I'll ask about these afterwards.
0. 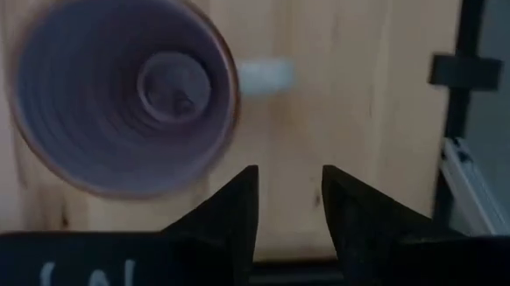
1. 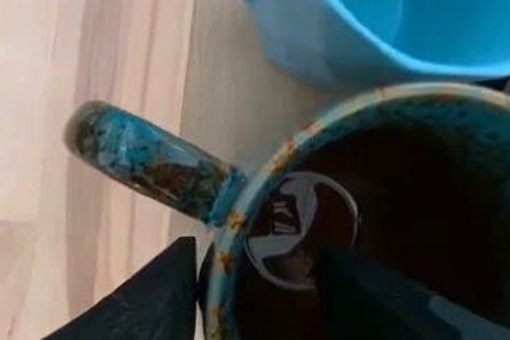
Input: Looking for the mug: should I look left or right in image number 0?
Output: Left.
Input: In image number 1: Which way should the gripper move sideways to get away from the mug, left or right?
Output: Left.
